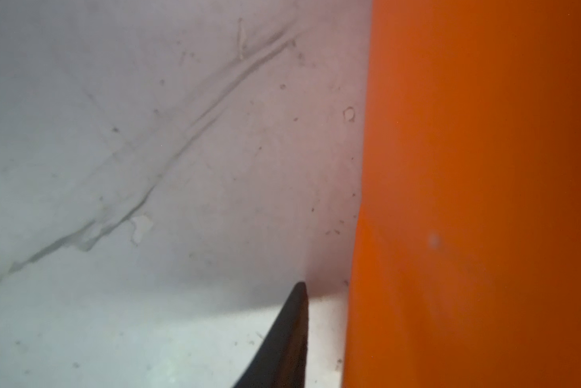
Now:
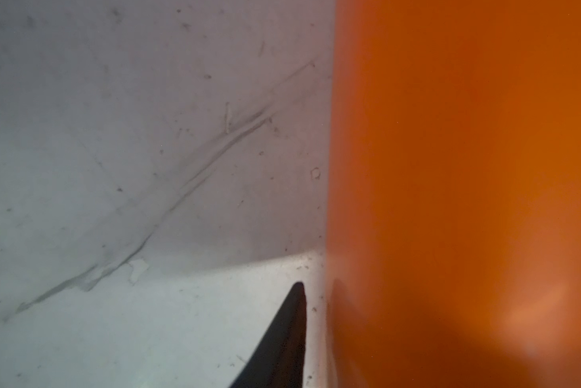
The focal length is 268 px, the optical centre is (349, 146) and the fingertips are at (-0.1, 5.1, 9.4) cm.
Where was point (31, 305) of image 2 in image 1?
[25, 266]
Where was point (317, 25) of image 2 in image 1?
out of view
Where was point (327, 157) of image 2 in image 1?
[364, 93]
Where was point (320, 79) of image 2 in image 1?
out of view
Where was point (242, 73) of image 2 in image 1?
out of view
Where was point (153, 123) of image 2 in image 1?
[151, 46]
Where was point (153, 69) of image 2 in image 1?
out of view
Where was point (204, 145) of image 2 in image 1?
[213, 75]
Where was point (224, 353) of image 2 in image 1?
[243, 329]
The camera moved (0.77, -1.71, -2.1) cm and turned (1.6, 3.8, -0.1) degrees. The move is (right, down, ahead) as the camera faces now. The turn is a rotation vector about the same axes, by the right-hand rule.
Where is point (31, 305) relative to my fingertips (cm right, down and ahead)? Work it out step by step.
Match in image 1: (25, 266)
Lens distortion: small
Corrected for the turn = (25, 266) rotated by (-1.6, -3.8, 0.1) degrees = (-28, 286)
Disparity in x = -28 − 31 = -59 px
Pixels from centre = -28 − 349 = -377 px
Depth = (focal length × move right − pixels from centre × move ahead) ÷ disparity = (268 × 0.77 − (-377) × (-2.1)) ÷ (-59) = (206.36 − 791.7) ÷ (-59) = -585.34 ÷ (-59) = 9.9 cm
Right of the camera ≈ -11.8 cm
Down from the camera ≈ 5.5 cm
Offset = (right, down, depth) − fingertips = (-11.8, 5.5, 9.9) − (-0.1, 5.1, 9.4) = (-11.7, 0.4, 0.5) cm
Is that point where the fingertips would close? no
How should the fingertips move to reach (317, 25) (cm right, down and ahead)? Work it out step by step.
Match in image 1: out of view, so can't triangulate
Depth by eye ≈ 9.5 cm
Right of the camera ≈ -1.1 cm
Down from the camera ≈ -4.0 cm
Offset = (right, down, depth) − fingertips = (-1.1, -4.0, 9.5) − (-0.1, 5.1, 9.4) = (-1.0, -9.1, 0.1) cm
Is that point where the fingertips would close? no
